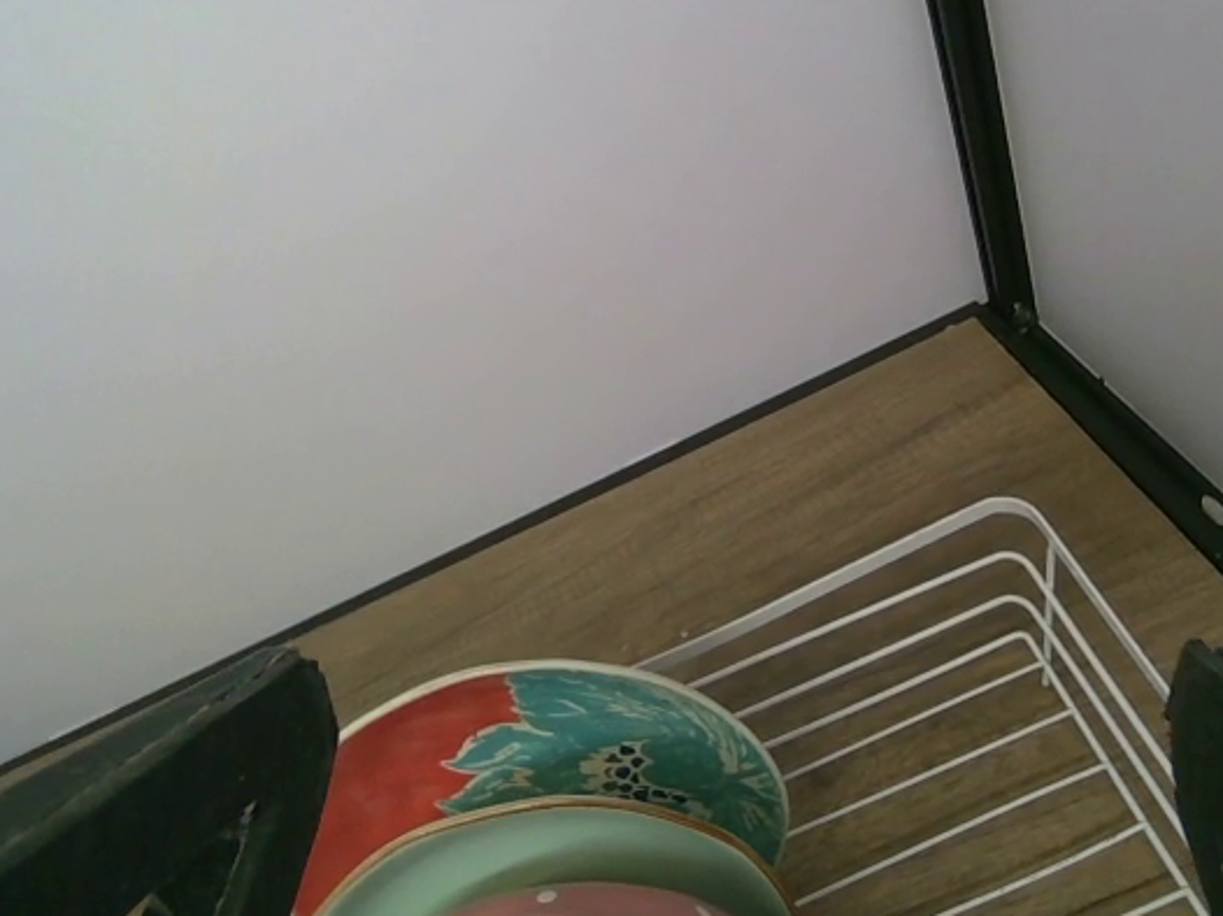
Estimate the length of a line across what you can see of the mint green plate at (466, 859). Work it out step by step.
Physical size ≈ 14.3 cm
Edges: (363, 866), (763, 866)
Apparent size = 763 - 363 = 400 px
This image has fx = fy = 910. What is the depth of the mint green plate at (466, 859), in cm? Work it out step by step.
Distance from the camera = focal length × physical size / apparent size = 910 × 14.3 / 400 = 32.5 cm
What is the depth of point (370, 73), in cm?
55.4
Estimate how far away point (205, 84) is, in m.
0.533
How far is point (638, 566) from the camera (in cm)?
65.4
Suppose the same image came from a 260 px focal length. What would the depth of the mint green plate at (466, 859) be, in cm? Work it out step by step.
Distance from the camera = focal length × physical size / apparent size = 260 × 14.3 / 400 = 9.3 cm
